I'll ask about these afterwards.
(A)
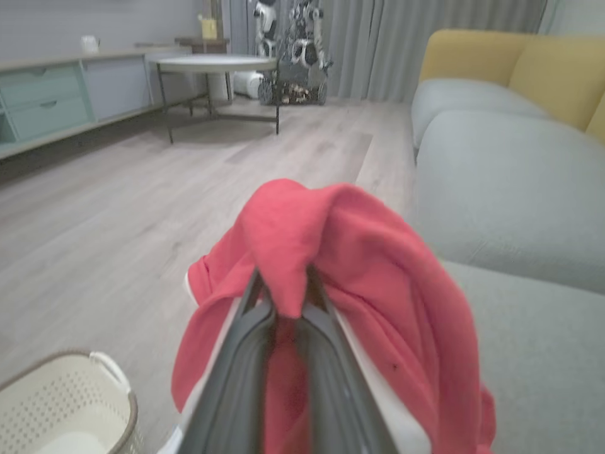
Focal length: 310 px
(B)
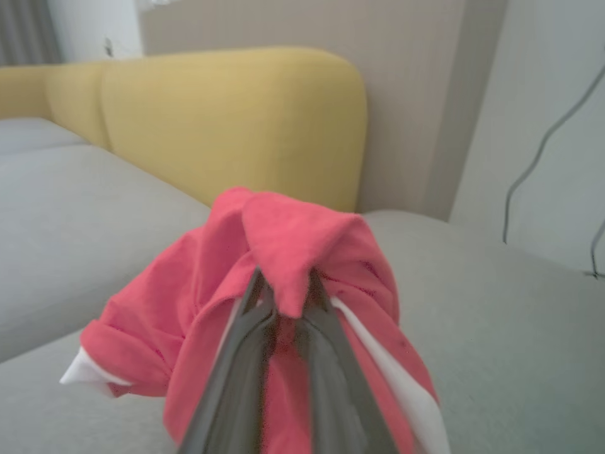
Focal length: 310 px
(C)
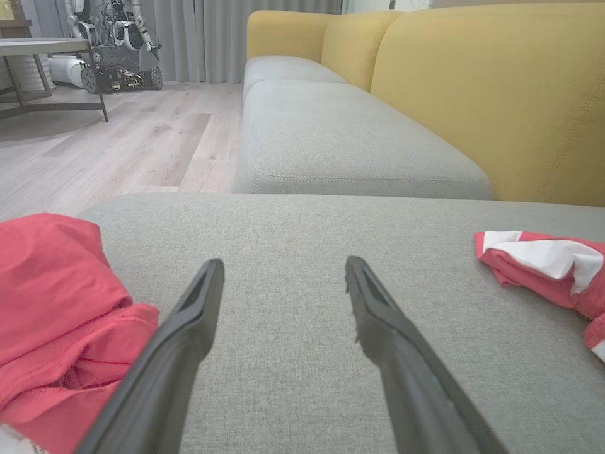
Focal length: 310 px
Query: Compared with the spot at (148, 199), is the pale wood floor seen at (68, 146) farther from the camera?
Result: Yep.
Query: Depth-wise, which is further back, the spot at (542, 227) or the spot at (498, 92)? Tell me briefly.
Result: Farther: the spot at (498, 92)
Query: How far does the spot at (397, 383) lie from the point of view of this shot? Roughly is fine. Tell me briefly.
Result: Its depth is about 7 cm.
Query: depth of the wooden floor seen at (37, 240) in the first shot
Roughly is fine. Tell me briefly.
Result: Looks like 101 cm.
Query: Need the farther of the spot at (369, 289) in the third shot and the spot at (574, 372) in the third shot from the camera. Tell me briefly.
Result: I'd go with the spot at (574, 372) in the third shot.
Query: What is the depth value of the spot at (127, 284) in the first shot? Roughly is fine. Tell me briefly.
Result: 86 cm from the camera.
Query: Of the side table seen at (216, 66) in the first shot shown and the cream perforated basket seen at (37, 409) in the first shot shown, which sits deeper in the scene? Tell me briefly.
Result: The side table is further away.
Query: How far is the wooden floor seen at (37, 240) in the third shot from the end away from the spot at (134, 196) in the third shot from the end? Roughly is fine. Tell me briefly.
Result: Approximately 40 cm.
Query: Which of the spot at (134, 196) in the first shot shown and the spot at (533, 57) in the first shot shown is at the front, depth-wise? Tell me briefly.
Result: The spot at (134, 196) in the first shot shown, by the look of it.
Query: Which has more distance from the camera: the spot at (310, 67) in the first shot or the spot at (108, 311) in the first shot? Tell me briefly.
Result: My answer is the spot at (310, 67) in the first shot.
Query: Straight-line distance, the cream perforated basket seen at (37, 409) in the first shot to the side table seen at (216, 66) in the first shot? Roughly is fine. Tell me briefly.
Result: Approximately 172 cm.
